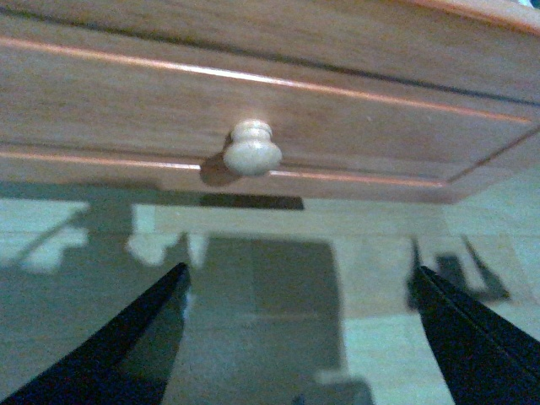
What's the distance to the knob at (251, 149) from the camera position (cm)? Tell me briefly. Maybe 12.9 centimeters.
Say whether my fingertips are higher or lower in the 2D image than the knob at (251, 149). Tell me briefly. The fingertips are lower in the 2D image.
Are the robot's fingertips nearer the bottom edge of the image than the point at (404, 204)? Yes.
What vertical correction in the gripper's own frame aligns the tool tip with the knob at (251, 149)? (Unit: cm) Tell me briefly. Go 2.4 centimeters up.
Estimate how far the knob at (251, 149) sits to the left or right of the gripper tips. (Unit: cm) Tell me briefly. Close to 1.6 centimeters left.
